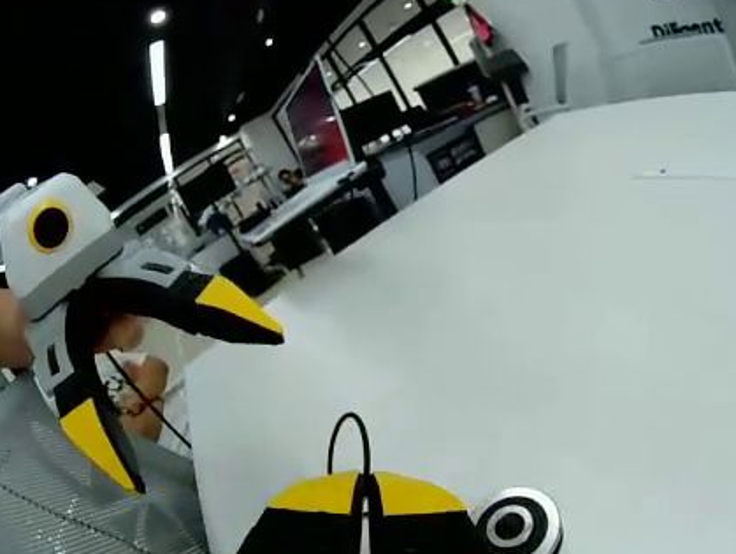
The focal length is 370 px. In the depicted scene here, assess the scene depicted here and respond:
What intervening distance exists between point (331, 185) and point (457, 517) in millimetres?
657

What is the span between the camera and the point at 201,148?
4381 mm

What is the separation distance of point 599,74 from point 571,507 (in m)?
2.119

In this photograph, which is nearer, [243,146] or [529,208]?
[529,208]

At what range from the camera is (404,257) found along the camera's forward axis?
503 mm

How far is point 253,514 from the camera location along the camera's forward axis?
0.209m

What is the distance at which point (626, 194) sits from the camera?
1.146 feet

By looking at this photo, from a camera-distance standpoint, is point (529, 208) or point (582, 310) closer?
point (582, 310)

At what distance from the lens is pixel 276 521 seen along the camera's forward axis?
0.229ft

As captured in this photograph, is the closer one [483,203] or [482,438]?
[482,438]

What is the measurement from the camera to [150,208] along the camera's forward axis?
4.089 metres

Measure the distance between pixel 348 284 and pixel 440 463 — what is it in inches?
13.65

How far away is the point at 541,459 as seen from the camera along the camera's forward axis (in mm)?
158

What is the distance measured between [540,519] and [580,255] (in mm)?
250

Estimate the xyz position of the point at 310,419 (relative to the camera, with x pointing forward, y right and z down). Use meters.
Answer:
(0.283, -0.047, 0.115)

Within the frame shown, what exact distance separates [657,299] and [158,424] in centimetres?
94.7

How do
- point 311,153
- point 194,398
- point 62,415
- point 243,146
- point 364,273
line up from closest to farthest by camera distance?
point 62,415 → point 194,398 → point 364,273 → point 311,153 → point 243,146

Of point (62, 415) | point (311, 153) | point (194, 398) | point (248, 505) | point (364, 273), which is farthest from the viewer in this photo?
point (311, 153)

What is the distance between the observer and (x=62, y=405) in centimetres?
11.8

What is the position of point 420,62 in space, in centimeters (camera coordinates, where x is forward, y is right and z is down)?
(328.9, 53.3, -217.3)

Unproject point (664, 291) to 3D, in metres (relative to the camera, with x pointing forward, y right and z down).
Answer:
(0.204, 0.213, 0.008)

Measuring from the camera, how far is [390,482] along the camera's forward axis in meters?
0.093

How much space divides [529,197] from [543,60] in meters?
1.898
